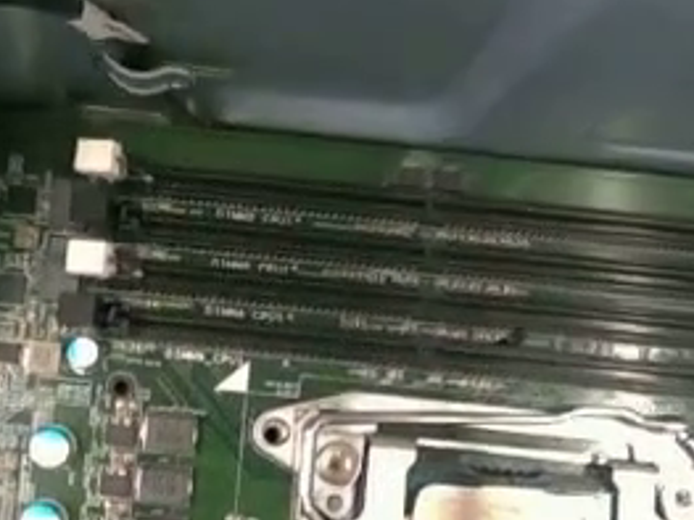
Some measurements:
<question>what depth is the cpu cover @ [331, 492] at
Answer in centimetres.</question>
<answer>21.0 centimetres</answer>
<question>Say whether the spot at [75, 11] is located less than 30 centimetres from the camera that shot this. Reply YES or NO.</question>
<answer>YES</answer>
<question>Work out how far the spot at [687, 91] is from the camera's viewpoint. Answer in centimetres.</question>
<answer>19.5 centimetres</answer>
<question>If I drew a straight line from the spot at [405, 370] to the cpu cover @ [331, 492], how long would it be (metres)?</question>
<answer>0.029 metres</answer>
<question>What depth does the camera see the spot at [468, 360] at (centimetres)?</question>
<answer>22.1 centimetres</answer>
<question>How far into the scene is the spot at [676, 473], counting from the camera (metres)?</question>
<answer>0.220 metres</answer>
